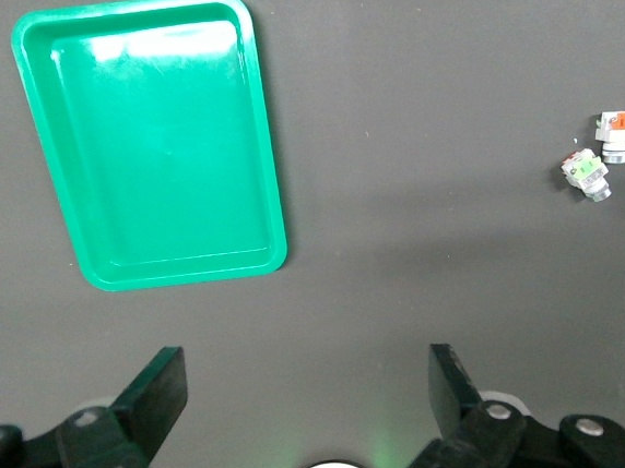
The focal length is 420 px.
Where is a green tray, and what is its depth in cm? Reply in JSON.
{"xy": [152, 140], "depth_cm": 51.8}
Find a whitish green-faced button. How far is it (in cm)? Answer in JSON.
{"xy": [586, 172], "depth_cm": 51.0}
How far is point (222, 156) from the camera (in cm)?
52.5
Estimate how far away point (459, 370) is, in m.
0.130
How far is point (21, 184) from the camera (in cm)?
53.3
